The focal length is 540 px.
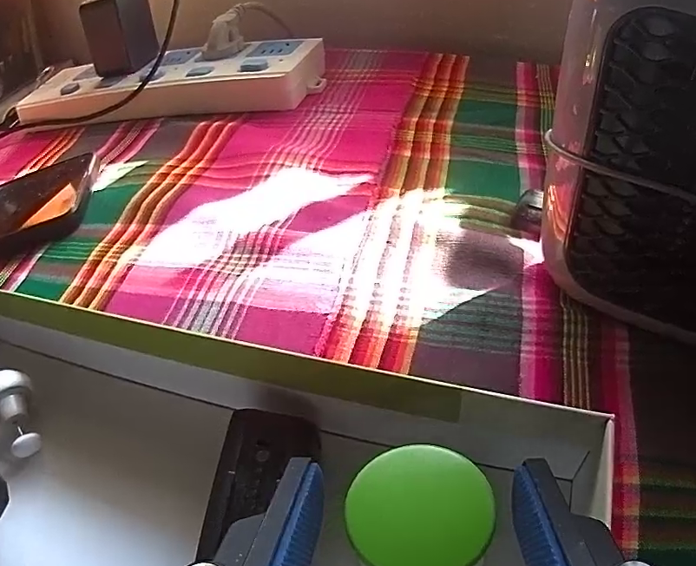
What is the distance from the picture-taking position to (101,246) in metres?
0.242

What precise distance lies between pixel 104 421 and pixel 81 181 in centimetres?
16.2

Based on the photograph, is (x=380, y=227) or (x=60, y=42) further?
(x=60, y=42)

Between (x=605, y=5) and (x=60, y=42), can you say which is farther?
(x=60, y=42)

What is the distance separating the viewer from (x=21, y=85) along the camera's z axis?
1.622 ft

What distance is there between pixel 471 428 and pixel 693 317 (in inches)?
3.48

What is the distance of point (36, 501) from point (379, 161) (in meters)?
0.220

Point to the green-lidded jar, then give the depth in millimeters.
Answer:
[419, 529], 104 millimeters

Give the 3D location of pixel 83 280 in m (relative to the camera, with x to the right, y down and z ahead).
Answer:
(-0.122, -0.004, 0.225)

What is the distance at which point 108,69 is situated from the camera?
358 mm

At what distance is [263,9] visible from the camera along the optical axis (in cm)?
38.1

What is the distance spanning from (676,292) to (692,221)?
0.088ft

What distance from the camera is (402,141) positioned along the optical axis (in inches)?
11.26

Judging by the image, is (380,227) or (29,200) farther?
(29,200)

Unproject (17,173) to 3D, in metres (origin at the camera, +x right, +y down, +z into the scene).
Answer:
(-0.241, -0.085, 0.330)

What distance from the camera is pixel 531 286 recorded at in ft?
0.644

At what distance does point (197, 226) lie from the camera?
24.2cm

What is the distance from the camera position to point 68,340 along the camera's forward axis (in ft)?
0.573
